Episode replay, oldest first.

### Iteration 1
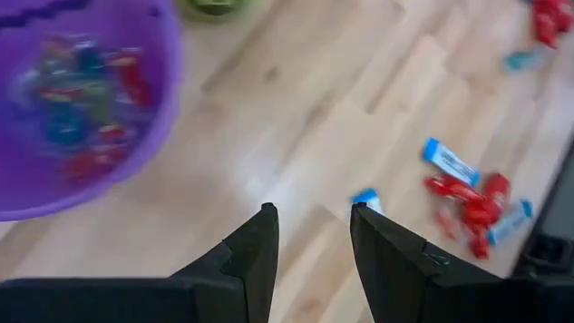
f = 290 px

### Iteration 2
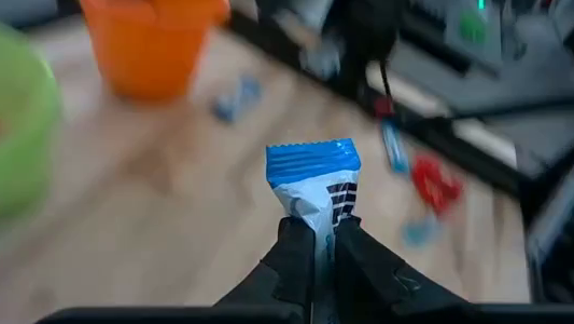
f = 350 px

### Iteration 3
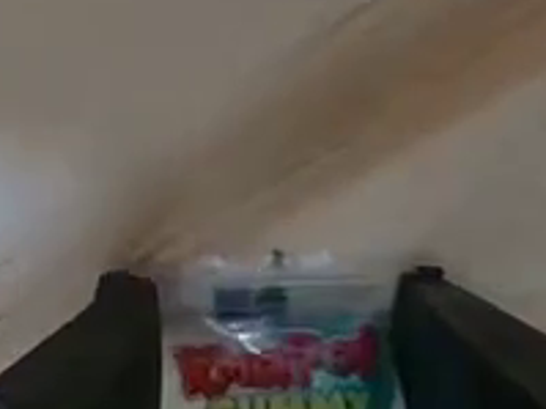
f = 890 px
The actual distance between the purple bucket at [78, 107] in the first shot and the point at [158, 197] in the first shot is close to 10.6 centimeters.
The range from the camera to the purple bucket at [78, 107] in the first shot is 26.1 centimeters.
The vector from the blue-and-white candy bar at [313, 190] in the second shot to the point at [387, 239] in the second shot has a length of 35.0 centimeters.
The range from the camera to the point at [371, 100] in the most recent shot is 9.8 centimeters.
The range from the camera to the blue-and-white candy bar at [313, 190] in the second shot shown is 10.0 centimeters.
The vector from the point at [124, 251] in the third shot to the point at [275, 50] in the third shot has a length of 3.1 centimeters.
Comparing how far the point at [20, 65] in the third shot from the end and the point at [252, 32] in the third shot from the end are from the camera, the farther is the point at [252, 32] in the third shot from the end.
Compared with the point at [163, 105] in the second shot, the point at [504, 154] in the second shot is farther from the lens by 18.6 centimeters.
